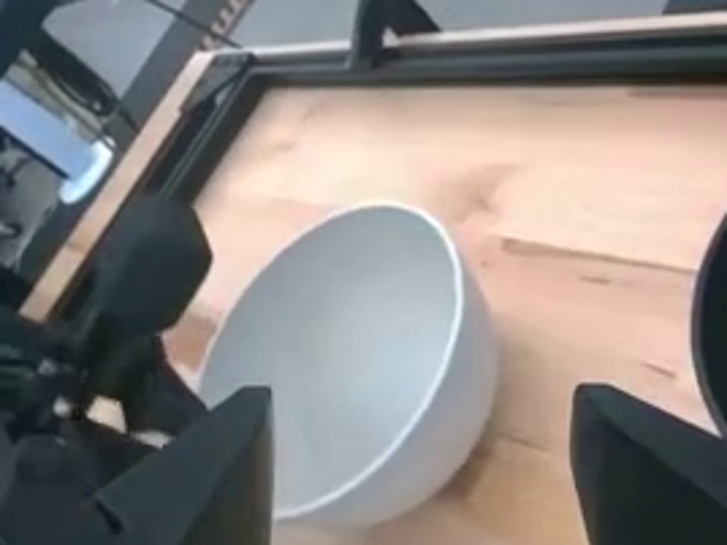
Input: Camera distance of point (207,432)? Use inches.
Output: 3.5 inches from the camera.
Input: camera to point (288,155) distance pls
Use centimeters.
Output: Its depth is about 62.9 centimeters.
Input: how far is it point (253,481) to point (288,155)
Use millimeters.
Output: Close to 554 millimeters.
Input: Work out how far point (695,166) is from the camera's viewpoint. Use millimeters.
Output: The camera is 389 millimeters from point (695,166).
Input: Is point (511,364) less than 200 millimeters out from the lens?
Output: no
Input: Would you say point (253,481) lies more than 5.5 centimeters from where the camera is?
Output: yes
